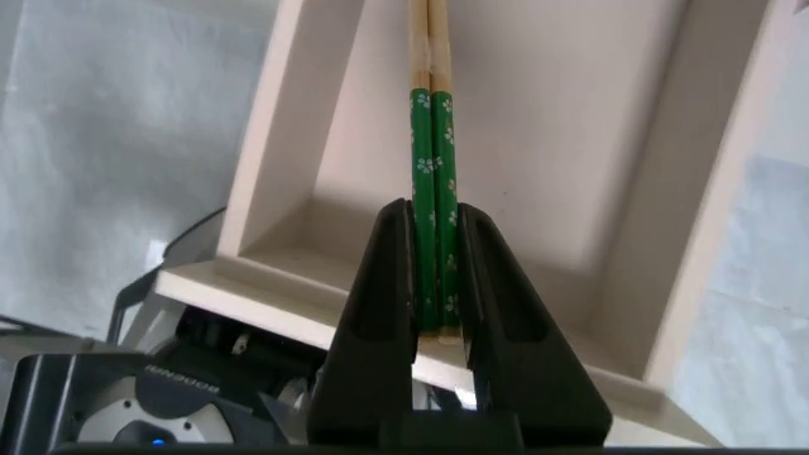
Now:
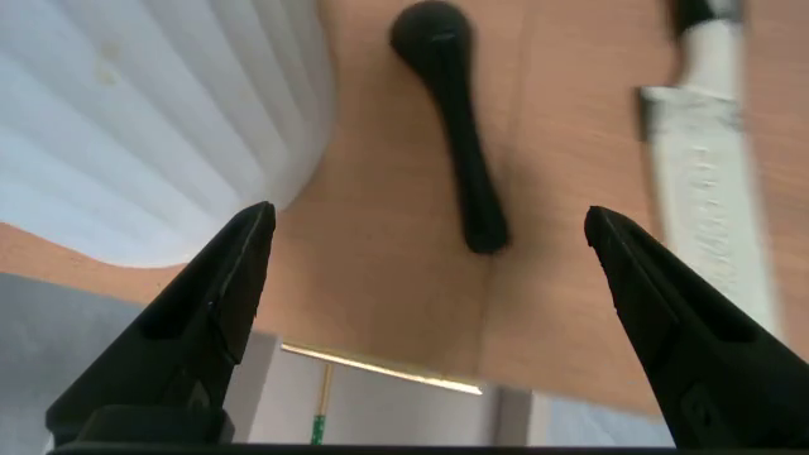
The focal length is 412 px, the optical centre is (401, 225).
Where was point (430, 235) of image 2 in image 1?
out of view
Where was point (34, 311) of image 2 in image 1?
[94, 51]
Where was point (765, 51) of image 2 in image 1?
out of view
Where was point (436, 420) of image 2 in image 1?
[573, 85]
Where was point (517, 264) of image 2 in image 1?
out of view
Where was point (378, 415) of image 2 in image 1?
[496, 78]
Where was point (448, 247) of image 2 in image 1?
out of view
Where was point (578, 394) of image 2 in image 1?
out of view
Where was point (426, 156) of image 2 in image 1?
out of view
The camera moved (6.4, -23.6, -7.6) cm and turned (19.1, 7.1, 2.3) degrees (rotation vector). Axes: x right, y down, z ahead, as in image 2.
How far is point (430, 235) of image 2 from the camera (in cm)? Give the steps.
Same point in image 1: out of view, so can't triangulate
Estimated depth: about 18.4 cm
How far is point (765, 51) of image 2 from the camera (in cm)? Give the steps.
Same point in image 1: out of view, so can't triangulate
Estimated depth: about 23.0 cm
